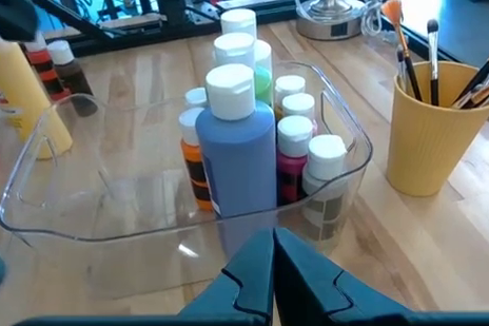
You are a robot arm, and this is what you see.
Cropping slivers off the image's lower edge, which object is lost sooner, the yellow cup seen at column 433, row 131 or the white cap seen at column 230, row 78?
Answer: The yellow cup
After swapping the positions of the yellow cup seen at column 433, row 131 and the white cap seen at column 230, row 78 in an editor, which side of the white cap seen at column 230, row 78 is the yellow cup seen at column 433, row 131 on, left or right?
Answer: Left
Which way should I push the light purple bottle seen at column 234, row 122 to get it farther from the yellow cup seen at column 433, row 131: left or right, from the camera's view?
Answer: Left
